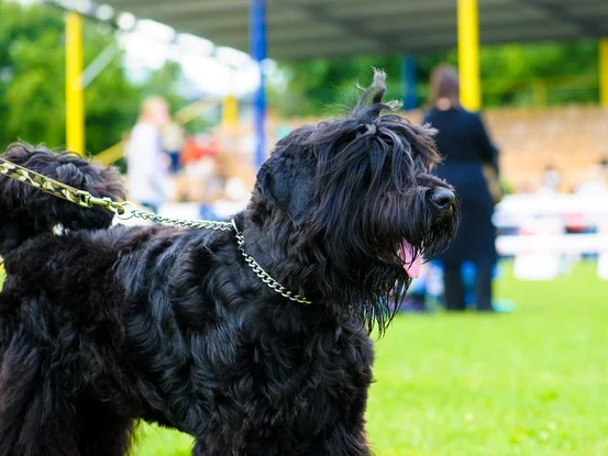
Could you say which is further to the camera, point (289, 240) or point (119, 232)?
point (119, 232)

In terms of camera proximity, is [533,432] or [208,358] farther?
[533,432]

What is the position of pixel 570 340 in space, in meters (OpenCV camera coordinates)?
(2.75, 1.16, 9.43)

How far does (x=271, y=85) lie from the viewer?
54671 mm

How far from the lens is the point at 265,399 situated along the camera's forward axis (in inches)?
133

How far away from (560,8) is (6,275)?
25.6 m

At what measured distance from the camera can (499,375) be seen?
7.54 m

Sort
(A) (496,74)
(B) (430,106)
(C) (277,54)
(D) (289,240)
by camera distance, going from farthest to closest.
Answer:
(A) (496,74), (C) (277,54), (B) (430,106), (D) (289,240)

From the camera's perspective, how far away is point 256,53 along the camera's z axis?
19742 mm

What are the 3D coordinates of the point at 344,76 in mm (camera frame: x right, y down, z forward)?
(2038, -7599, 45769)

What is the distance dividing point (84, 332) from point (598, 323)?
818cm

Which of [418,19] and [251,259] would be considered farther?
[418,19]

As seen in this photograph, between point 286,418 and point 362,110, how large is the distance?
124 centimetres

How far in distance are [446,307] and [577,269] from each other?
9305 mm

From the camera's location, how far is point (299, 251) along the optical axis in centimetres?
343

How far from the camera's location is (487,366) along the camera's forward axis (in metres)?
7.98

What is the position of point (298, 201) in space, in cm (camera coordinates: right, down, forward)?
(-2, -10, 346)

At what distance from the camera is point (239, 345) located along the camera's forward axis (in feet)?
11.2

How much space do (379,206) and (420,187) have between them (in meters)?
0.17

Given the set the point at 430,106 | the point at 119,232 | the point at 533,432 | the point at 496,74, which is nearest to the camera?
the point at 119,232

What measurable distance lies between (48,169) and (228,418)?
1.76 m

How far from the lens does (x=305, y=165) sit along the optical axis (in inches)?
138

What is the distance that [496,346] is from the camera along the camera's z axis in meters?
9.02
